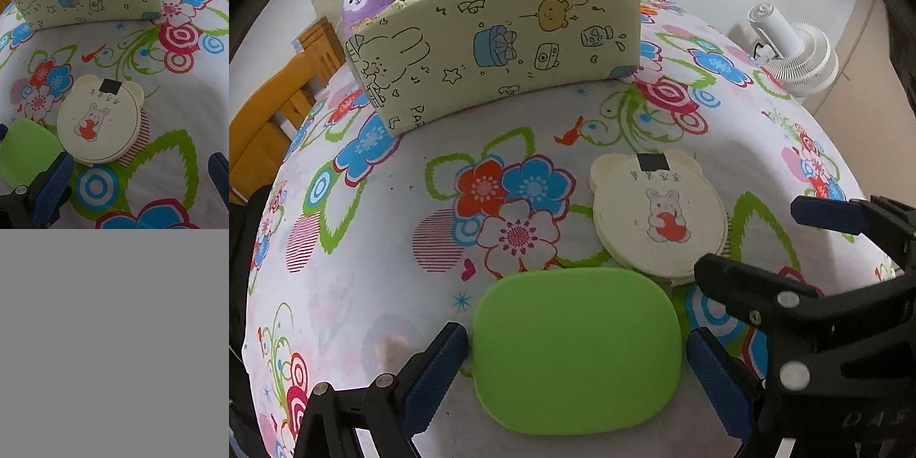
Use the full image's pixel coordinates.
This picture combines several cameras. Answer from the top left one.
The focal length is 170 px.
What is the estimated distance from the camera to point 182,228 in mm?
100

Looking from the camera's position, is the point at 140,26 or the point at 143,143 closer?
the point at 143,143

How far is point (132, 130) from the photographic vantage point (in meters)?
0.128

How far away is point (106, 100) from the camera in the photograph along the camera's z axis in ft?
0.467

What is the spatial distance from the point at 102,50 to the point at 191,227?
0.615ft

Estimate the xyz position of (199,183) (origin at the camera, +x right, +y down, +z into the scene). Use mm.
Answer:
(62, 54, 109)

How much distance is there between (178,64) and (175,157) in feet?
0.284

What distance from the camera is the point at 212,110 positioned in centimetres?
12.5

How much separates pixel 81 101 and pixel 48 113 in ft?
0.141

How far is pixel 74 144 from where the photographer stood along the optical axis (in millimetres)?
136

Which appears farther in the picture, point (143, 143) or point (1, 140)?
point (1, 140)

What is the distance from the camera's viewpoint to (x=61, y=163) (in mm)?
100

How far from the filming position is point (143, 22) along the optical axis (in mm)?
180

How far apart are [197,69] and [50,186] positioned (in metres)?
0.151

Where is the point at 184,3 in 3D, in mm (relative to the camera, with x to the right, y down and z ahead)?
(90, -151, 180)

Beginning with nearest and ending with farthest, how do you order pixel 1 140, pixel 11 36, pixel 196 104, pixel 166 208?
pixel 166 208 < pixel 196 104 < pixel 1 140 < pixel 11 36

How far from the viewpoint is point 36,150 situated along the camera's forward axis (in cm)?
14.7
